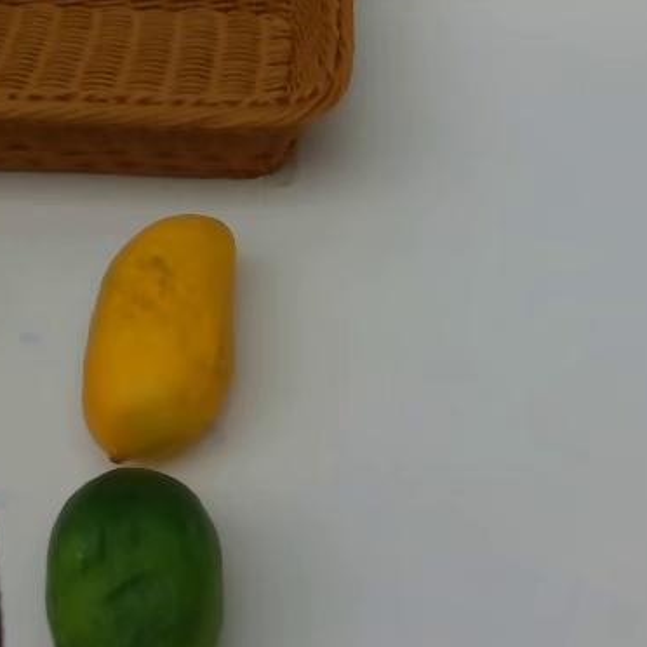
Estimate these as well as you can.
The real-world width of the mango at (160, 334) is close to 5.8 cm.
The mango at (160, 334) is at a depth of 40.5 cm.
